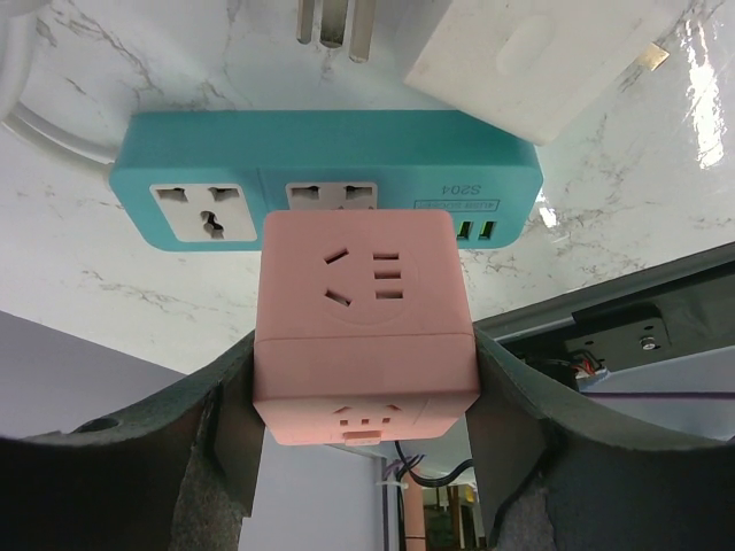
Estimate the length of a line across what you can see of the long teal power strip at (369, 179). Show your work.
True size: about 15.5 cm
Endpoints: (109, 182), (542, 178)
Apparent size = sqrt((542 - 109)^2 + (182 - 178)^2) = 433 px
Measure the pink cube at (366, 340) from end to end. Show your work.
True size: about 7.3 cm
Endpoints: (366, 210), (366, 443)
Apparent size = 443 - 210 = 233 px
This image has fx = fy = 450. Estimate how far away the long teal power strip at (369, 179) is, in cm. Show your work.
Distance from the camera = focal length * true size / apparent size = 450 * 15.5 / 433 = 16.1 cm
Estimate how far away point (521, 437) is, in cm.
7.9
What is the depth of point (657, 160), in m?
0.196
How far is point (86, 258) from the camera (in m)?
0.249
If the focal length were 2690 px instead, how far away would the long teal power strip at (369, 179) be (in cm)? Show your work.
Distance from the camera = focal length * true size / apparent size = 2690 * 15.5 / 433 = 96.3 cm
